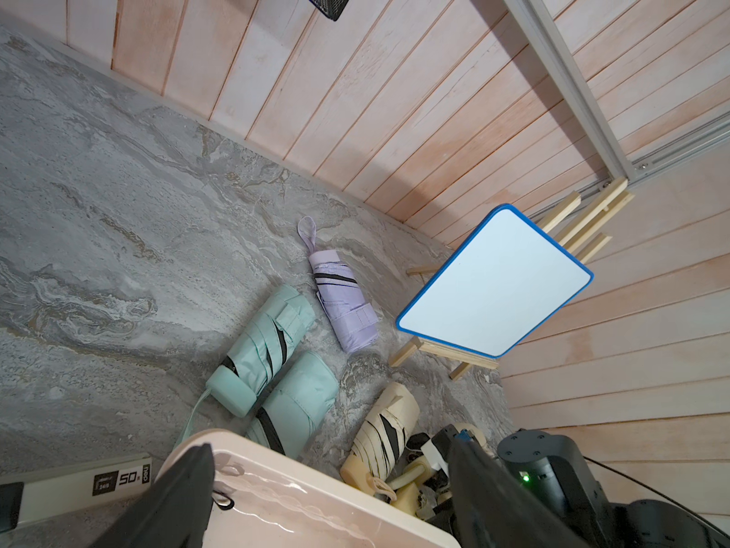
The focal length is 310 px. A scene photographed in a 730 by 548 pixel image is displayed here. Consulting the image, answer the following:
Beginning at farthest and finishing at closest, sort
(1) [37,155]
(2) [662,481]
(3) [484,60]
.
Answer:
(2) [662,481] > (3) [484,60] > (1) [37,155]

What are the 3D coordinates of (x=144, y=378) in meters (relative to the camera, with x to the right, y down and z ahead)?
(-0.222, 0.098, 0.283)

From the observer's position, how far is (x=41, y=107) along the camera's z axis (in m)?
0.311

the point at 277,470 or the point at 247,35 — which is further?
the point at 247,35

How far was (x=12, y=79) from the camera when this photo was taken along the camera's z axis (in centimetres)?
30.1

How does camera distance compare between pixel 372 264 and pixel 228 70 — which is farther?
pixel 372 264

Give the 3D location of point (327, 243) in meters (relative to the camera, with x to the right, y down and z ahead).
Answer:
(-0.070, -0.050, 0.545)

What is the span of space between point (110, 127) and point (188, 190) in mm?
111

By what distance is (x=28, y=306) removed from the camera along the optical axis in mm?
243

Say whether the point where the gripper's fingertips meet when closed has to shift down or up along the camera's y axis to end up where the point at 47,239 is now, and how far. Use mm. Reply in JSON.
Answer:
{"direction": "up", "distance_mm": 85}

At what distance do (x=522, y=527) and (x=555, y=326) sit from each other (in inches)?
32.97

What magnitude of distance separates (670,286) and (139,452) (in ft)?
2.981

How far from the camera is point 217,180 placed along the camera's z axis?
1.429 ft

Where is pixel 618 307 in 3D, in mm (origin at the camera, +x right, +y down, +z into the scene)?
(533, 68, 716)

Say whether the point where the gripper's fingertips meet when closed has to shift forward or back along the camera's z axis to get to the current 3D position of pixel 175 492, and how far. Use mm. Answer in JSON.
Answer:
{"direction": "back", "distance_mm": 26}

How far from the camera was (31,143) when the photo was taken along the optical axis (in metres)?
0.291

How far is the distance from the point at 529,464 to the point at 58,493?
0.388 metres

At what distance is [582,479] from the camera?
29.3 cm

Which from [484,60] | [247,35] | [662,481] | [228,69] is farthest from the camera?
[662,481]

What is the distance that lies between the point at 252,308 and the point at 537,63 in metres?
0.562

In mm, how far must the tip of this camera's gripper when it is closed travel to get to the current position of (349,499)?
180

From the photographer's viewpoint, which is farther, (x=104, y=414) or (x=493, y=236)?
(x=493, y=236)

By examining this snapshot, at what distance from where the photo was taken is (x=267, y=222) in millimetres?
469

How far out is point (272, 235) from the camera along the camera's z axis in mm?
466

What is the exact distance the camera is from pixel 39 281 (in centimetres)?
25.4

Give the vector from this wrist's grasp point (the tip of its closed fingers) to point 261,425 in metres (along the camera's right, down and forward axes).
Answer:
(-0.102, 0.101, 0.223)

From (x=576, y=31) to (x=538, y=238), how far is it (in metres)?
0.301
